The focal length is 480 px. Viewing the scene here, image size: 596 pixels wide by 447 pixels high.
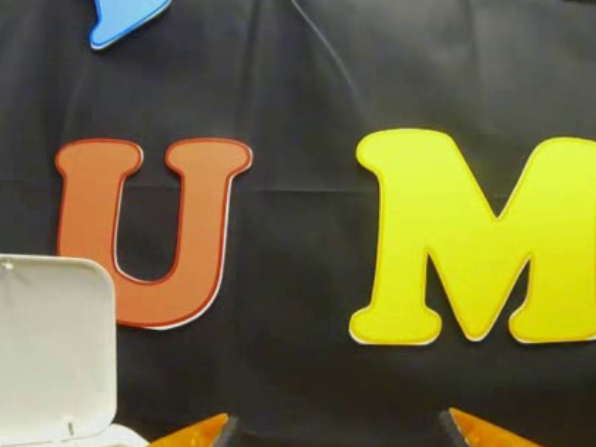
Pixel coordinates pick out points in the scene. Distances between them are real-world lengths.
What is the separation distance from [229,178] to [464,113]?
0.319 metres

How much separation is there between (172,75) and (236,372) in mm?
482

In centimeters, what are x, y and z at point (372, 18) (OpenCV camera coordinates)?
(9.8, -32.8, 59.5)

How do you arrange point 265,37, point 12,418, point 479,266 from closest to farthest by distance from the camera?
1. point 12,418
2. point 479,266
3. point 265,37

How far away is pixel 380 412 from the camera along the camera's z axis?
533 mm

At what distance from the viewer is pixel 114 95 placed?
659 millimetres

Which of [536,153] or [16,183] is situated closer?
[536,153]

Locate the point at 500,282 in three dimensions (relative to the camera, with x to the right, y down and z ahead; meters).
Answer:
(0.239, 0.080, 0.514)

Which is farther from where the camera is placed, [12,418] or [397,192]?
[397,192]

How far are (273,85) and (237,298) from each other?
12.78 inches

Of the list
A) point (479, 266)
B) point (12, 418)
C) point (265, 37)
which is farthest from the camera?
point (265, 37)

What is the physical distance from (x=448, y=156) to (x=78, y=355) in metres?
0.473

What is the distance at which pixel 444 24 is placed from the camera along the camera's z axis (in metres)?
0.577

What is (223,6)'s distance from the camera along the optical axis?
0.647 metres

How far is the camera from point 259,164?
60.2cm

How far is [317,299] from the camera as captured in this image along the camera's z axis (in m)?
0.558

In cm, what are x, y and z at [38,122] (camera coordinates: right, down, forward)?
(-43.0, -18.5, 67.0)

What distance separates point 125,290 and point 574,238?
59.0 centimetres

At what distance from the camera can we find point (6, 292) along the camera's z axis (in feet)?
1.041

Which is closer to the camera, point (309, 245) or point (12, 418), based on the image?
point (12, 418)

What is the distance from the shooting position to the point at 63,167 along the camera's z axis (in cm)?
65.1

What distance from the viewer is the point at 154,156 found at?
633mm

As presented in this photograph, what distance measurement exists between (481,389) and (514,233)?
0.222 meters
